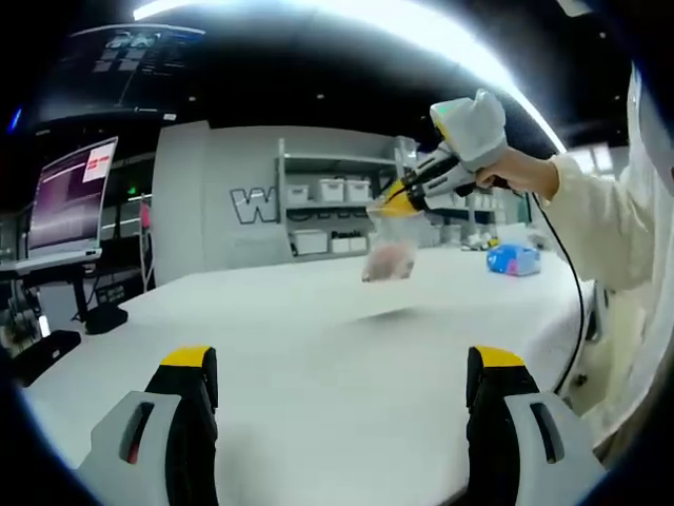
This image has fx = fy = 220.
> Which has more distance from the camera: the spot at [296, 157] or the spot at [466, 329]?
the spot at [296, 157]
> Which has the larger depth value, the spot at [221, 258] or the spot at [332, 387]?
the spot at [221, 258]
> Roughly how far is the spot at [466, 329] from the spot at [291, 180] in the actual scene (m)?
2.92 m
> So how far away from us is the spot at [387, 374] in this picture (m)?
0.16 m
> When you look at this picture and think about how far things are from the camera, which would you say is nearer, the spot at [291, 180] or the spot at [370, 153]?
the spot at [291, 180]
